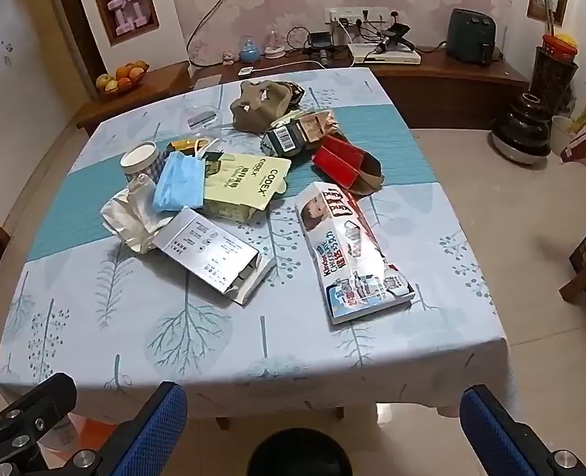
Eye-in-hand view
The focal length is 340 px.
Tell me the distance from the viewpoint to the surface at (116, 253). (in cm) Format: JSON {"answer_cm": 42.6}
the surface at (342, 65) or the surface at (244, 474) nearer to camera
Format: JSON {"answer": "surface at (244, 474)"}
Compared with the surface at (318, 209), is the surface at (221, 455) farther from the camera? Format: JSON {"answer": true}
